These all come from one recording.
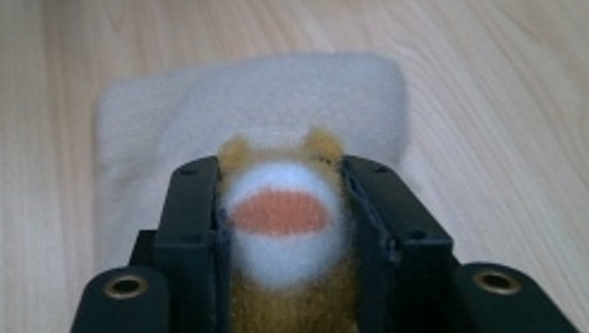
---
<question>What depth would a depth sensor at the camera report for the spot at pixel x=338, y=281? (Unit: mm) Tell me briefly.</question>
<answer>I'd say 86 mm.</answer>
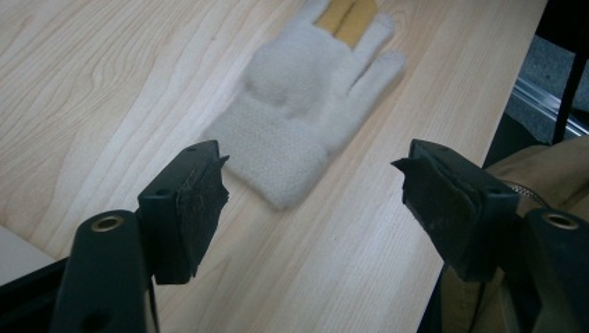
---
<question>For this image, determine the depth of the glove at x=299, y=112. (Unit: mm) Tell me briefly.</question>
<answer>212 mm.</answer>
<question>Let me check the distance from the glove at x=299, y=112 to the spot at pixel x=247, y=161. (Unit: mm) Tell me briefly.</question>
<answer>51 mm</answer>
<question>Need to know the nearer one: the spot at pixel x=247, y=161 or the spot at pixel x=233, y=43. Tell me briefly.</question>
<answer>The spot at pixel x=247, y=161 is nearer the lens.</answer>
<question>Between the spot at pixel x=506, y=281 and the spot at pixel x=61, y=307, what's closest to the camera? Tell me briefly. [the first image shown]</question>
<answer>It's the spot at pixel x=506, y=281.</answer>
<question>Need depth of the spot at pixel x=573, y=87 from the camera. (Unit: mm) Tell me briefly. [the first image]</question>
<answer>About 297 mm.</answer>
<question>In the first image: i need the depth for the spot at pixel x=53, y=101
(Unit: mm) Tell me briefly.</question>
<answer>263 mm or so.</answer>
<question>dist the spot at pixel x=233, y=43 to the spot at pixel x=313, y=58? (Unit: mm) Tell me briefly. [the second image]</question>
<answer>Somewhere around 70 mm.</answer>
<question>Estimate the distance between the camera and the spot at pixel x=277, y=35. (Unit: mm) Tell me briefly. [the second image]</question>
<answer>Looks like 250 mm.</answer>
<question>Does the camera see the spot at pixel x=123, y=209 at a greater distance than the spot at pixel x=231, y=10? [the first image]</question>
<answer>Nope.</answer>
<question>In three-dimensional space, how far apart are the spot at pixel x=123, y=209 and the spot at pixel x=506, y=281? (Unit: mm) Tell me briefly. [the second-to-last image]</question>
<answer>approx 189 mm</answer>
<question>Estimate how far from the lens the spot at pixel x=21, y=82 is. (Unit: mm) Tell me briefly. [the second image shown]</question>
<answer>Roughly 210 mm from the viewpoint.</answer>
